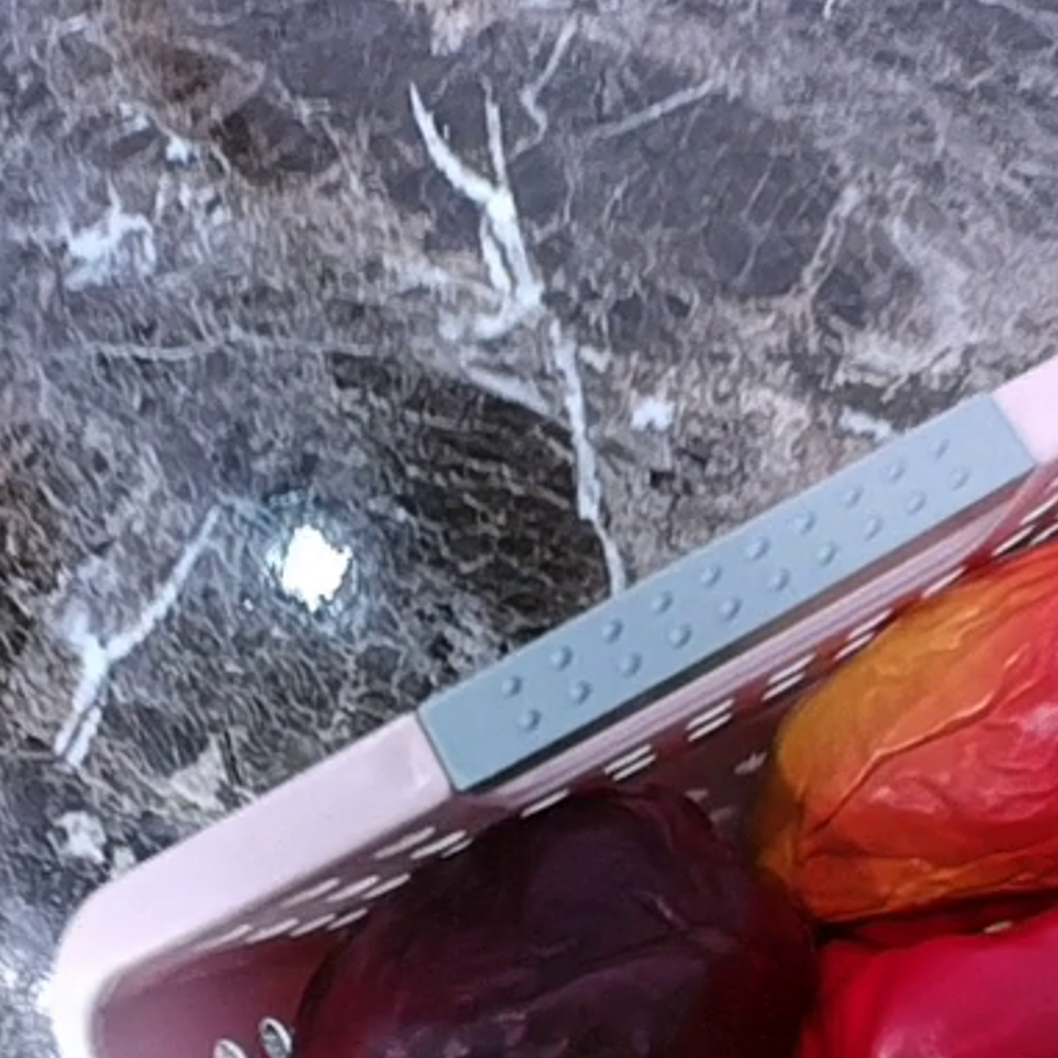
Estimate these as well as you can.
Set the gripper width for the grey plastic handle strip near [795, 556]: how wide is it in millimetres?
~12 millimetres
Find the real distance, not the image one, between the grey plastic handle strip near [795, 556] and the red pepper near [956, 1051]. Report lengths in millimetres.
~68 millimetres
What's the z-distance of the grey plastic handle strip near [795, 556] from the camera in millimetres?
~101 millimetres
